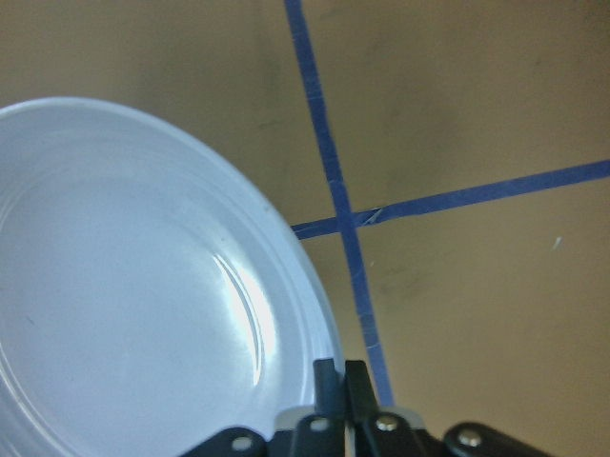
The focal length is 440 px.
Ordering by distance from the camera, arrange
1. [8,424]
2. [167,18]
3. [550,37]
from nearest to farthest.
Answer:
[8,424]
[550,37]
[167,18]

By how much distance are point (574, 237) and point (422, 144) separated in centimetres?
10.4

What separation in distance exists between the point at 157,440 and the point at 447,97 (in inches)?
9.14

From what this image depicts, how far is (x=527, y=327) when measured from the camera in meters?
0.272

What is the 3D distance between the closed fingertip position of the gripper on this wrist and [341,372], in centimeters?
1.5

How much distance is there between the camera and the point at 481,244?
0.265 meters

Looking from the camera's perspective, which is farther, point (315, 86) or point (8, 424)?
point (315, 86)

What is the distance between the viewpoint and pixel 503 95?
24.8cm

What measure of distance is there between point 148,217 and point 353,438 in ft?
0.387

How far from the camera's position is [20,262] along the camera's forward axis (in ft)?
0.629

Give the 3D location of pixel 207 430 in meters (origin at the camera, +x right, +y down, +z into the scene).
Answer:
(-0.045, 0.092, 0.202)

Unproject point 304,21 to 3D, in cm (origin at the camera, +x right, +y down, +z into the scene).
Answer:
(-0.1, -11.9, 25.3)

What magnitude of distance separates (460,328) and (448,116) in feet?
0.426

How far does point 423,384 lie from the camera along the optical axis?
287mm

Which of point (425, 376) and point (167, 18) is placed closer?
point (167, 18)

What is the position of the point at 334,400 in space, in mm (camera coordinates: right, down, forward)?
(8, 50, 129)

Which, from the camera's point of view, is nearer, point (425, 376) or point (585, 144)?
point (585, 144)

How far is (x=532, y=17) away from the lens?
23.9cm

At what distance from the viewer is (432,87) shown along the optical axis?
0.825 ft

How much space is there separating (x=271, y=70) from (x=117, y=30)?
9.7 centimetres

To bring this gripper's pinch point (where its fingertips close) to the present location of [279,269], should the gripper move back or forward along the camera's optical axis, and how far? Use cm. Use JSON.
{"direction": "forward", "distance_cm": 2.1}

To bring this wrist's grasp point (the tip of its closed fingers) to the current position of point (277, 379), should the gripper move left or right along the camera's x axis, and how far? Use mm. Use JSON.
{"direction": "left", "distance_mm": 24}

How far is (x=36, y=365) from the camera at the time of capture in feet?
0.670

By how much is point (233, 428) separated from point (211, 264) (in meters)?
0.090

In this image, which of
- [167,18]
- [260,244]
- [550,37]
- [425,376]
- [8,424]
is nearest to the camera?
[260,244]

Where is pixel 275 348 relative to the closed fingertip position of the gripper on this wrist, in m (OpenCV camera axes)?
(-0.025, -0.007, 0.028)

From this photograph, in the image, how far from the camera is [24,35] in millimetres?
274
